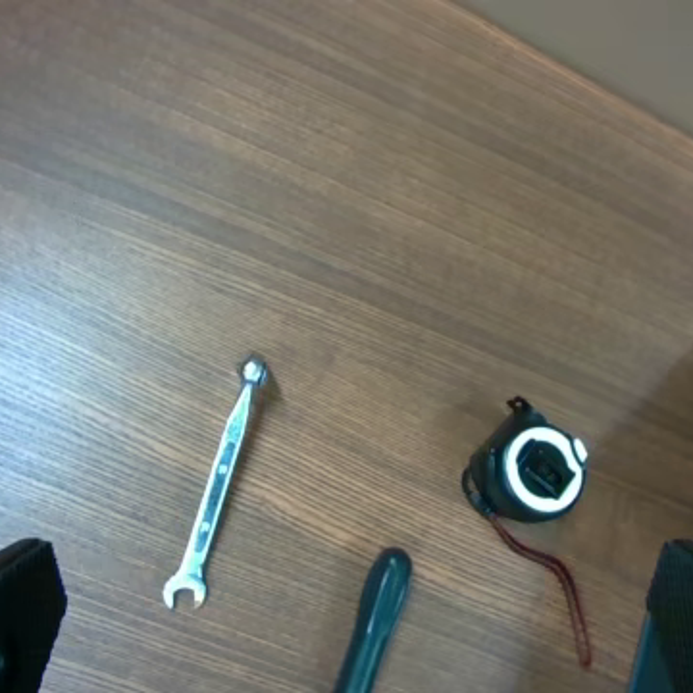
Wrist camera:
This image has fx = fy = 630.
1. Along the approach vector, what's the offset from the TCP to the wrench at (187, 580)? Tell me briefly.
Still 152 millimetres.
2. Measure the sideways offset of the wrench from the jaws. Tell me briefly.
83 millimetres left, approximately.
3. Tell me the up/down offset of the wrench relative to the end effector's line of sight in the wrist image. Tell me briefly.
About 163 millimetres down.
